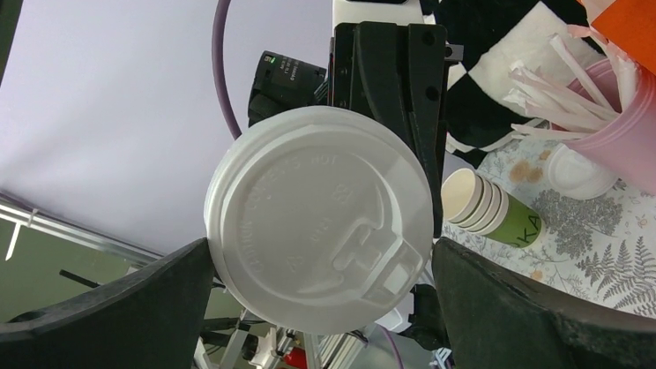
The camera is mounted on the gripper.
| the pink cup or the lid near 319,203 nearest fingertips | lid |
